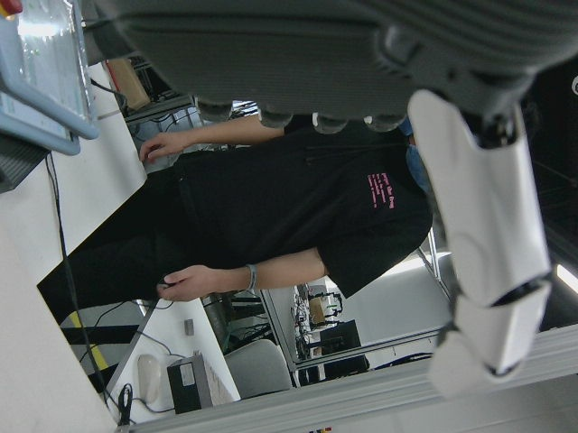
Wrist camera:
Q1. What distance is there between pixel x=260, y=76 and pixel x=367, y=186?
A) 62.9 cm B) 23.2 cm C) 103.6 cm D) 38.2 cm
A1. C)

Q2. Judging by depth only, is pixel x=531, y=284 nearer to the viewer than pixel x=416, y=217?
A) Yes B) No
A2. A)

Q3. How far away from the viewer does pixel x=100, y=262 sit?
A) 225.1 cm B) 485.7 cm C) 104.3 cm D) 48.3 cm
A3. C)

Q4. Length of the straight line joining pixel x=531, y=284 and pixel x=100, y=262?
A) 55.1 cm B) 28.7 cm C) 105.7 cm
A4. C)

